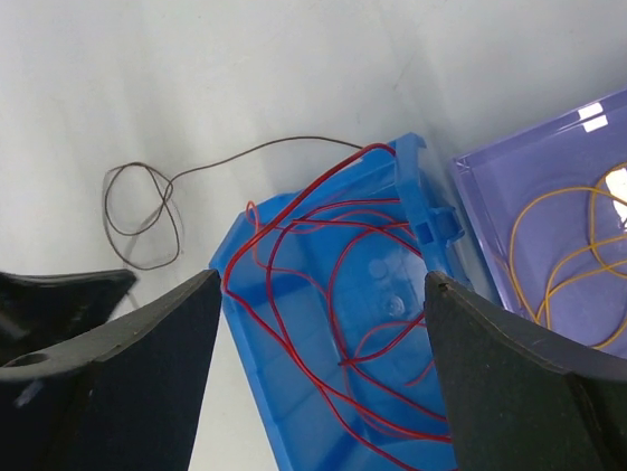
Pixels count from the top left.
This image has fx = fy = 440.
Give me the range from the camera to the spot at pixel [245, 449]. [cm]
44.3 centimeters
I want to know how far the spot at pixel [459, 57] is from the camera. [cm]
32.3 centimeters
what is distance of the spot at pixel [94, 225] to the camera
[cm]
51.6 centimeters
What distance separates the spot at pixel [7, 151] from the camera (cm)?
58.1 centimeters
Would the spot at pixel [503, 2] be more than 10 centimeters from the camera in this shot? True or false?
true
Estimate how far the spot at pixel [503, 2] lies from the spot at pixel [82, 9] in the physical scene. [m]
0.456 meters
